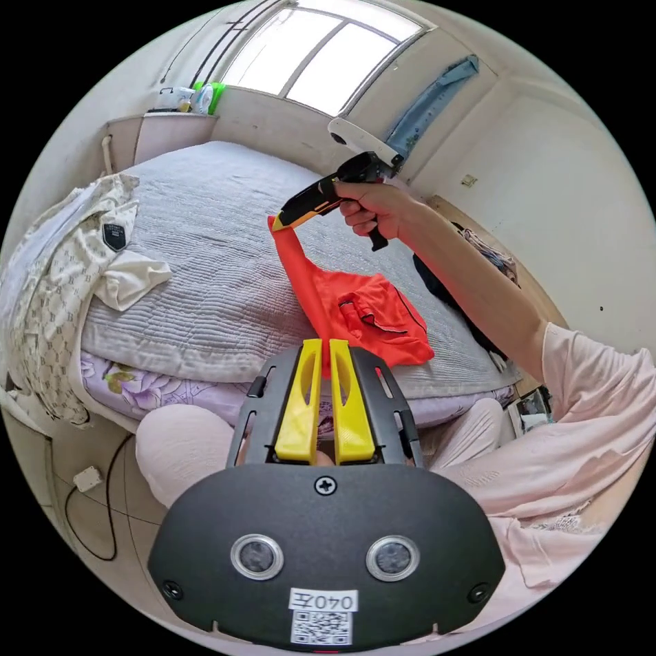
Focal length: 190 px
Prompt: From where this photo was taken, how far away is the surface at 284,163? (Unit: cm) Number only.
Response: 131.1

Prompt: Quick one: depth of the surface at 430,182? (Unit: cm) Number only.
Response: 165.6

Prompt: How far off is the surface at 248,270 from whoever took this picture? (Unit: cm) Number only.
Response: 36.6

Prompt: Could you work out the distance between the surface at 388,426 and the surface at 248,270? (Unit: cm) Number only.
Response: 38.5

